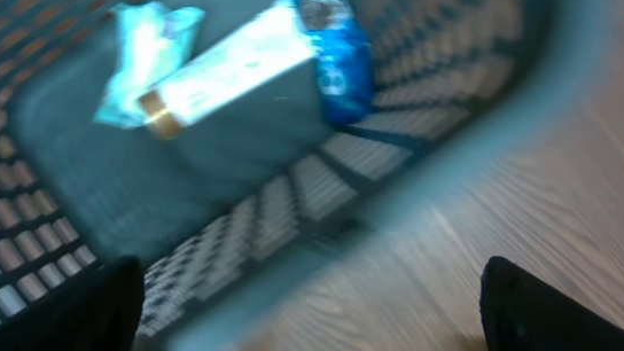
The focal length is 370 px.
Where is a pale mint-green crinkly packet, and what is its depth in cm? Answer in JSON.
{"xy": [157, 30], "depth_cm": 36.1}
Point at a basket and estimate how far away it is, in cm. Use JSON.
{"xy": [72, 194], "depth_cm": 39.0}
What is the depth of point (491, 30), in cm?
20.7
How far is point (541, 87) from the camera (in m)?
0.16
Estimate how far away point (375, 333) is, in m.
0.43
